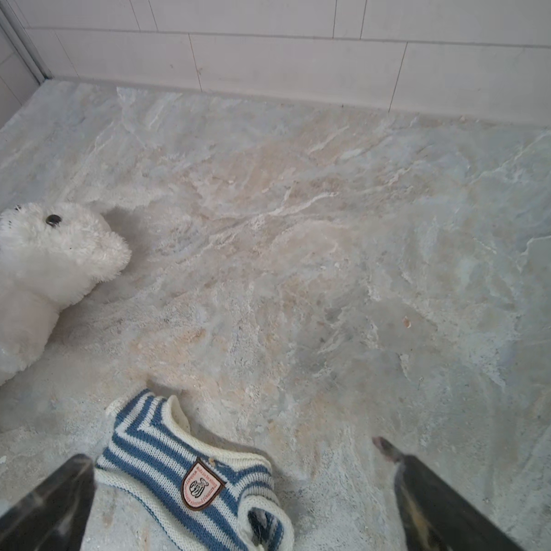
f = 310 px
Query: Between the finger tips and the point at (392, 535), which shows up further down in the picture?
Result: The point at (392, 535) is further down in the picture.
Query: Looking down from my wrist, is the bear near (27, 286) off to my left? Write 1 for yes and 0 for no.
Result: 1
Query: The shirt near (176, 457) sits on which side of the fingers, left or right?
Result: Left, no doubt.
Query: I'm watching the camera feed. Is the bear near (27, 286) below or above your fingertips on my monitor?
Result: The bear near (27, 286) appears above the fingertips in the 2D image.
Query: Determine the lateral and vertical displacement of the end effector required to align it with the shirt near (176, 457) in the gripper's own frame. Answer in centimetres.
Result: The gripper should go 5.5 centimetres to the left and 16.7 centimetres down.
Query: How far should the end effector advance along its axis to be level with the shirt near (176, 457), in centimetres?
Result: That'd be 13.4 centimetres.
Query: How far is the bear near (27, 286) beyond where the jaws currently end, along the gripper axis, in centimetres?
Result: Around 26.4 centimetres to go.
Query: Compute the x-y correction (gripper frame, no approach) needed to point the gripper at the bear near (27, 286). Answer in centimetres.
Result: The sideways and vertical offset from the gripper's axis to the bear near (27, 286) is 23.8 centimetres to the left and 6.3 centimetres down.
